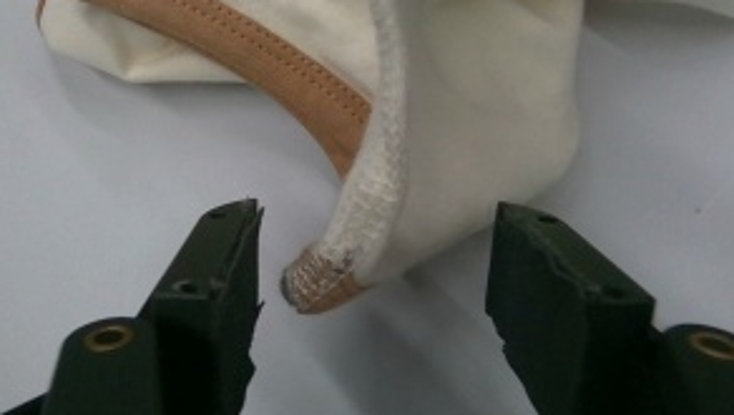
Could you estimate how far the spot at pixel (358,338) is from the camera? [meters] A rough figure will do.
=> 0.12 meters
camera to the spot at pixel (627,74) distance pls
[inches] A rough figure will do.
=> 6 inches
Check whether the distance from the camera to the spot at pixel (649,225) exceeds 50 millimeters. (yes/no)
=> yes
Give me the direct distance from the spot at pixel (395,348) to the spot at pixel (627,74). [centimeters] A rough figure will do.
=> 9 centimeters
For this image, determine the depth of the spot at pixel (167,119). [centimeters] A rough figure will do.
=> 15 centimeters
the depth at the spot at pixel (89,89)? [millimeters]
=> 155 millimeters
